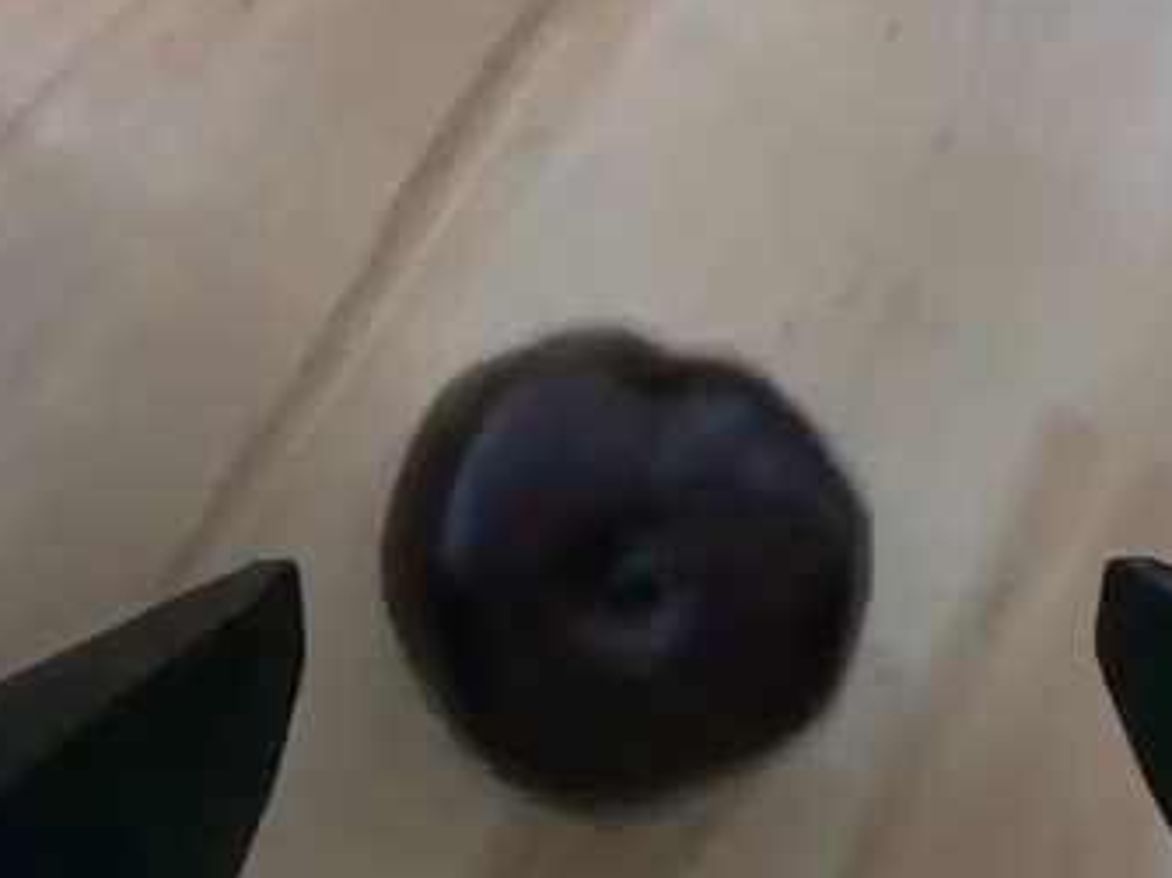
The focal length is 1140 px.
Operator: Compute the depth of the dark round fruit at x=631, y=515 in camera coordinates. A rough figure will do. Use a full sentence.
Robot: From the viewpoint of this photo, the dark round fruit at x=631, y=515 is 4 inches away.
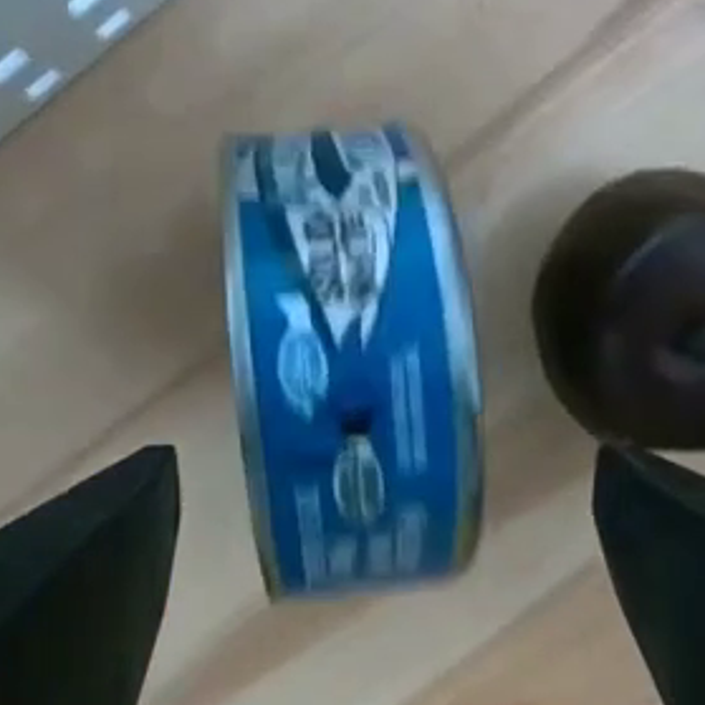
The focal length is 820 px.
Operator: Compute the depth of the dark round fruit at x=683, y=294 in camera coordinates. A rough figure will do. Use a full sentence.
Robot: From the viewpoint of this photo, the dark round fruit at x=683, y=294 is 6 inches away.
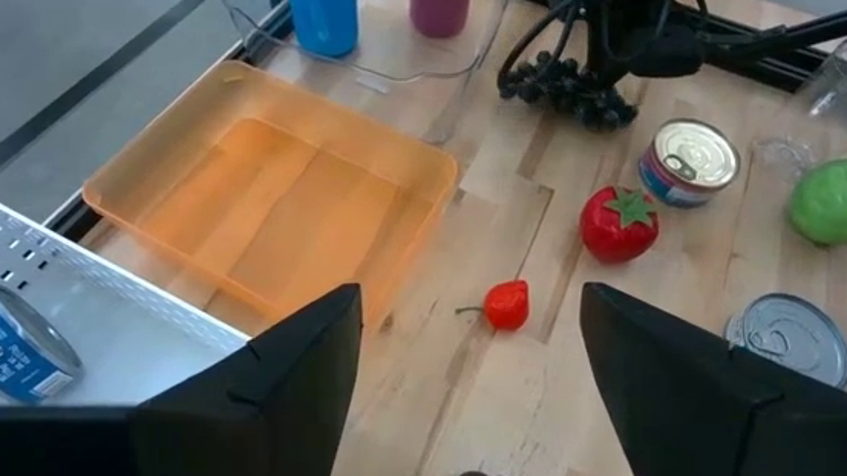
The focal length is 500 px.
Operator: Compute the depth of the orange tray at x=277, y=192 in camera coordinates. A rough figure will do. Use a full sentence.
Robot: From the viewpoint of this photo, the orange tray at x=277, y=192 is 19 inches away.
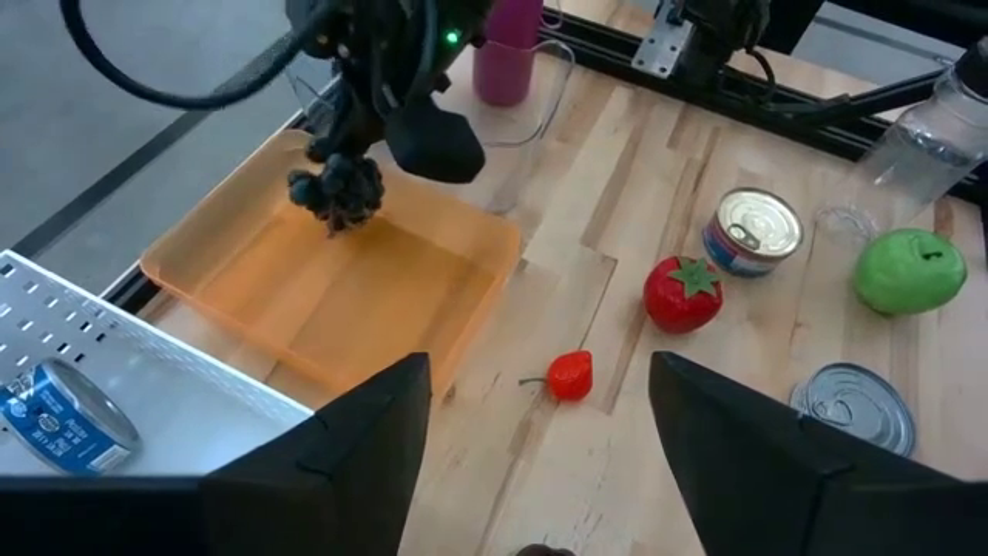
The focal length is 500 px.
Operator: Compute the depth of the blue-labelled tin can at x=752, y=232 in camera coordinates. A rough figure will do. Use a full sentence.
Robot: From the viewpoint of this photo, the blue-labelled tin can at x=752, y=232 is 19 inches away.
